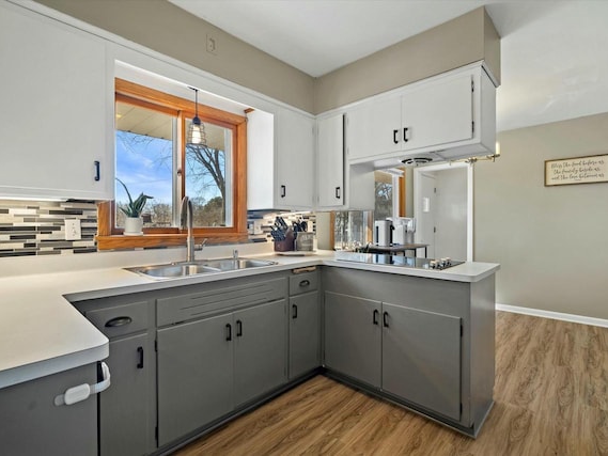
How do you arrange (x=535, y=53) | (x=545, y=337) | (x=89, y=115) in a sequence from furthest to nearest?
(x=545, y=337) > (x=535, y=53) > (x=89, y=115)

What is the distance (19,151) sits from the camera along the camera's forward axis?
4.73 ft

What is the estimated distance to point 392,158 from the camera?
2.47 m

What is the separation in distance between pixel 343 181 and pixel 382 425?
70.5 inches

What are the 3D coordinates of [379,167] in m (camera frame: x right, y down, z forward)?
(0.67, -0.54, 2.84)

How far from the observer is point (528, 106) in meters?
3.41

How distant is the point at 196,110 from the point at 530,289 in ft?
14.3

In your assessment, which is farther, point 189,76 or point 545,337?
point 545,337

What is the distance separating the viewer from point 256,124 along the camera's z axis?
272cm

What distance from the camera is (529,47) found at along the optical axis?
235 cm

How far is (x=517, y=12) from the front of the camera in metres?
1.99

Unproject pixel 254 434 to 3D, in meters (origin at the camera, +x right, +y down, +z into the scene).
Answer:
(-0.27, 1.14, 1.79)

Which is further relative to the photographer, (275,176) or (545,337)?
(545,337)

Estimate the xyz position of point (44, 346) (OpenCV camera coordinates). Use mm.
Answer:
(-588, 269, 732)

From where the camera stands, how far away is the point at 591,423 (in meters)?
1.88

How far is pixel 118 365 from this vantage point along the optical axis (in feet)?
4.61

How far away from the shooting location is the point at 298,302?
7.40 feet

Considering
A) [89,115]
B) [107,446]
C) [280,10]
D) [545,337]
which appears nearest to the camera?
[107,446]

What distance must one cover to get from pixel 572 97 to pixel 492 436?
3.27 metres

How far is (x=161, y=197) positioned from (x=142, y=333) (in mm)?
1133

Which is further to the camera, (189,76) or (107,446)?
(189,76)

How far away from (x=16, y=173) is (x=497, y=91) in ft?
12.1

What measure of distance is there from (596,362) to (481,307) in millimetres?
1782
